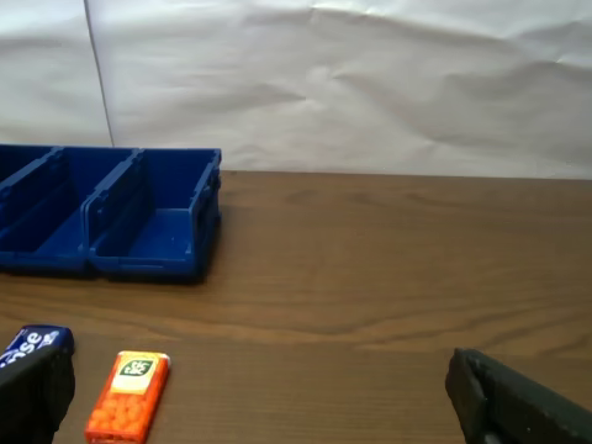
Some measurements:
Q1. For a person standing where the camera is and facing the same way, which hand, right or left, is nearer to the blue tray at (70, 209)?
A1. Left.

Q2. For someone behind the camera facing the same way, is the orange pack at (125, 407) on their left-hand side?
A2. Yes.

